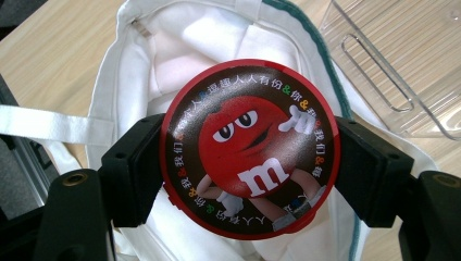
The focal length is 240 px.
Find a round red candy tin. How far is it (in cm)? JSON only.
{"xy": [250, 138], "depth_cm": 7.2}
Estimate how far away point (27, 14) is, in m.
1.078
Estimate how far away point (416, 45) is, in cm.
25.8
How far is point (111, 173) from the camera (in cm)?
6.6
